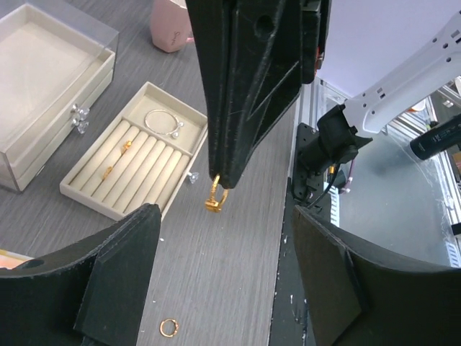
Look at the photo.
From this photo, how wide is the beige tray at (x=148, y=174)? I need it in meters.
Roughly 0.133 meters
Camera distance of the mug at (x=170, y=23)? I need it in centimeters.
Roughly 50.2 centimeters
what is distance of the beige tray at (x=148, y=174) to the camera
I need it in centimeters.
Roughly 41.5 centimeters
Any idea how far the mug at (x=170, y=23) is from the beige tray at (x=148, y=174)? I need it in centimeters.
Roughly 28.4 centimeters
